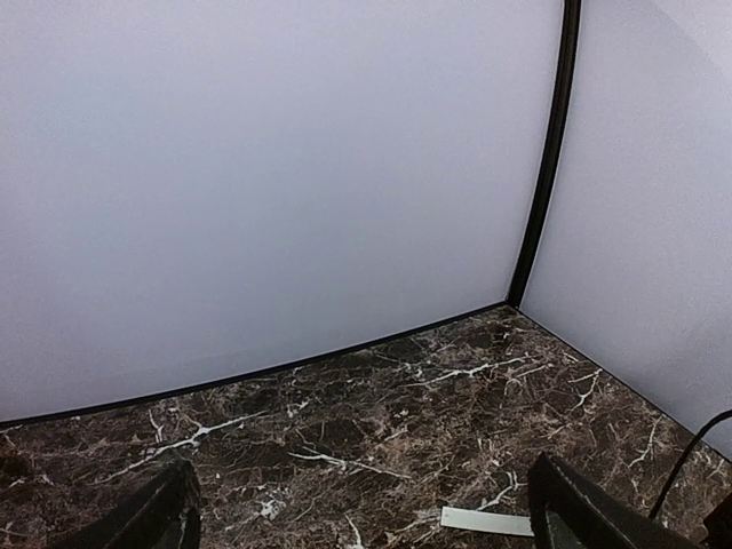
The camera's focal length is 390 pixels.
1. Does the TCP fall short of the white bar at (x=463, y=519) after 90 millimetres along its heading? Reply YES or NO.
YES
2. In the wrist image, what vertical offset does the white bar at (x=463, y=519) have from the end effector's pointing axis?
Looks like 361 millimetres down.
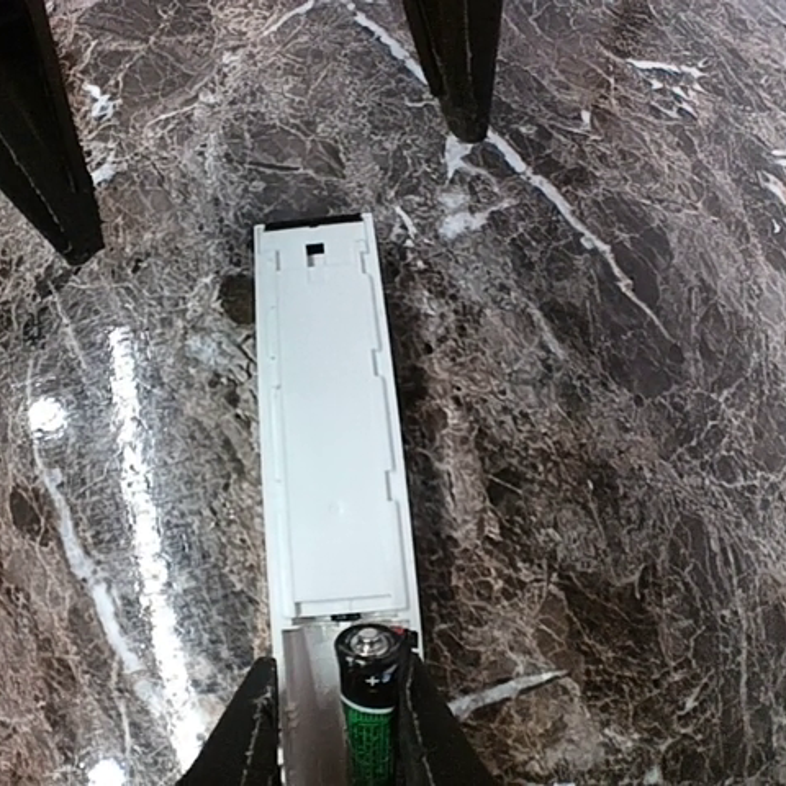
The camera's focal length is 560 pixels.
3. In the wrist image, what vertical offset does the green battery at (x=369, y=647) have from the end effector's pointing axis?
Looks like 21 millimetres up.
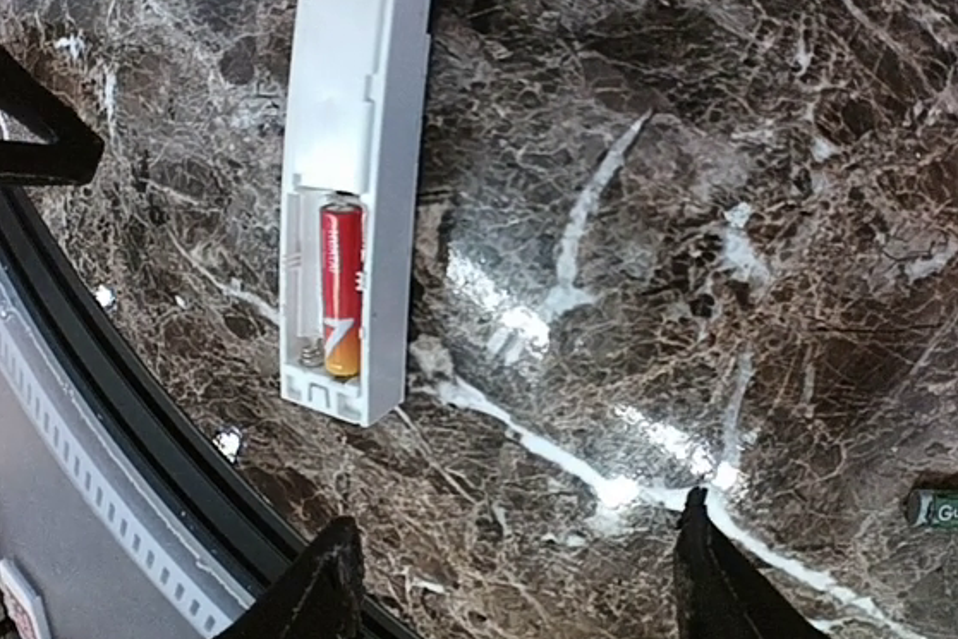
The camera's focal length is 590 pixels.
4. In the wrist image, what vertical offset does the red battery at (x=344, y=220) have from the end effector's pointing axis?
Looks like 36 millimetres up.
